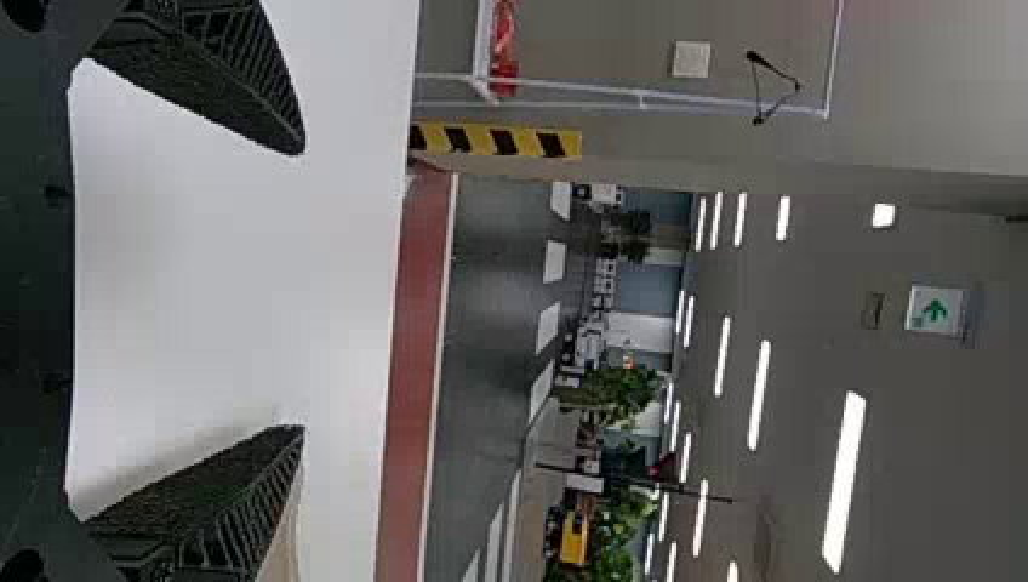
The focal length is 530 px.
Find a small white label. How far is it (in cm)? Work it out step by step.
Position in the image: (937, 309)
Opposite edges: (935, 332), (938, 288)
Size in the image = sqrt((938 - 935)^2 + (332 - 288)^2) = 44 px
Actual size ≈ 21.5 cm
Distance from the camera = focal length * actual size / size in the image = 530 * 21.5 / 44 = 259.0 cm
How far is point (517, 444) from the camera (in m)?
6.127
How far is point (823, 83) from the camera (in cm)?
178.7
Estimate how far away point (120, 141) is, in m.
0.229
